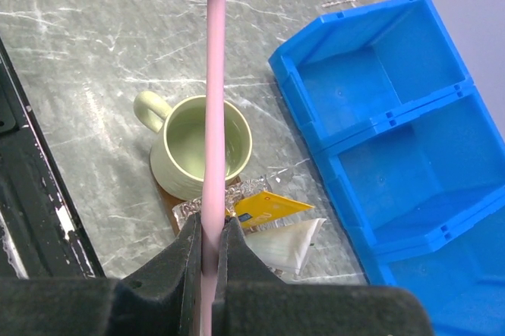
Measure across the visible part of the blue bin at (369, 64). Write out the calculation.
Real size ≈ 25.0 cm
Opposite edges: (286, 98), (444, 29)
Size in pixels = √((444 - 286)² + (98 - 29)²) = 172 px
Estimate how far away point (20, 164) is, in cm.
37.4
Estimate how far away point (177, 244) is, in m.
0.105
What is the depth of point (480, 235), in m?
0.520
